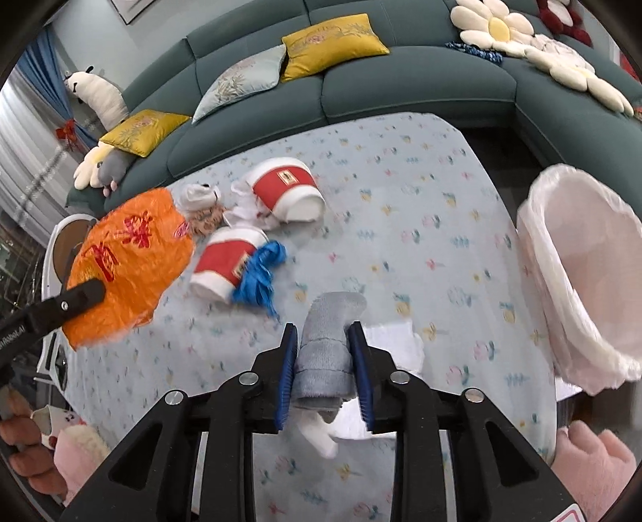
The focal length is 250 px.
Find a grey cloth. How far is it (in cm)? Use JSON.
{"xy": [324, 381], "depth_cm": 8.6}
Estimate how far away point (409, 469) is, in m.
0.041
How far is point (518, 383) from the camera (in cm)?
13.7
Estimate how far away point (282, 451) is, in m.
0.170
